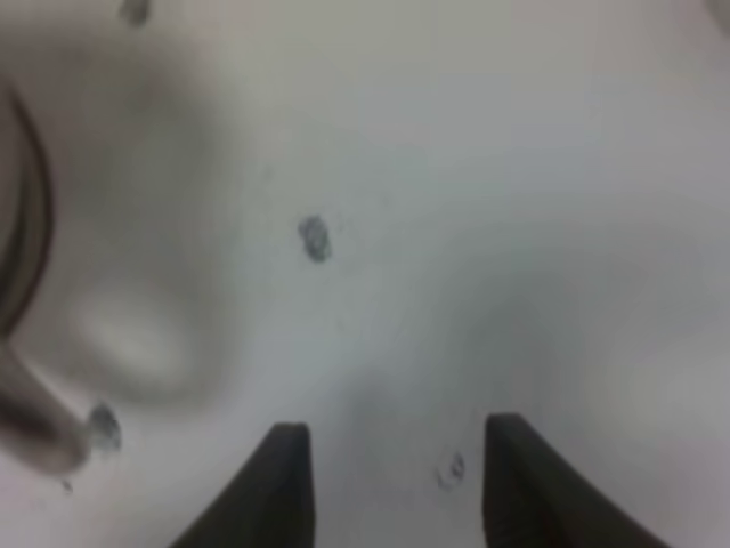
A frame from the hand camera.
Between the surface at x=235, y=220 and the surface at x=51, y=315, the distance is 5.0 cm.
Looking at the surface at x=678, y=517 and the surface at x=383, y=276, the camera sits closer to the surface at x=383, y=276.
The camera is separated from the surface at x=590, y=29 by 24.7 cm.
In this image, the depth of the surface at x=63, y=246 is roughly 16.9 cm.
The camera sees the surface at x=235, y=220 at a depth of 18.5 cm.
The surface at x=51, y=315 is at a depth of 16.6 cm.
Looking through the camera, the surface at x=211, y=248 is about 18.2 cm away.
